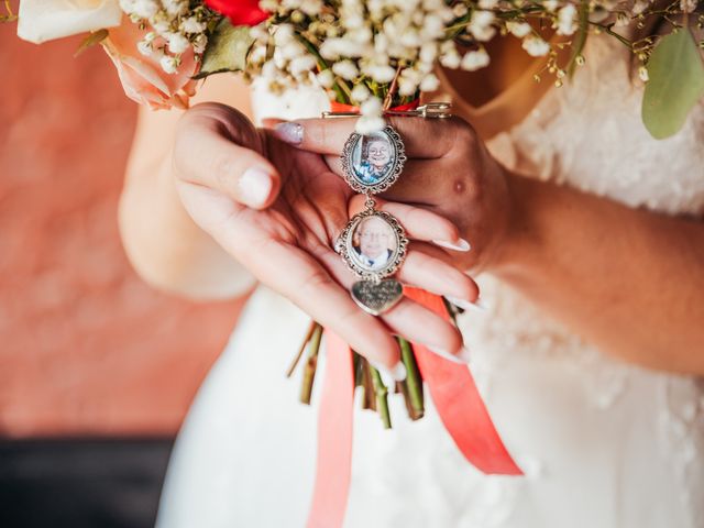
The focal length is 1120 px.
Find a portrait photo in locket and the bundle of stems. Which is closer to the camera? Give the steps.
Portrait photo in locket: pixel (373, 160), depth ≈ 43.2 cm
Bundle of stems: pixel (367, 375), depth ≈ 51.3 cm
Comparison: 43.2 < 51.3
Answer: portrait photo in locket
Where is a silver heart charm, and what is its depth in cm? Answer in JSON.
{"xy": [377, 295], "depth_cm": 42.2}
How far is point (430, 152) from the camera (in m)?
0.452
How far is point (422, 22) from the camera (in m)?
0.381
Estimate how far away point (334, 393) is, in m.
0.507
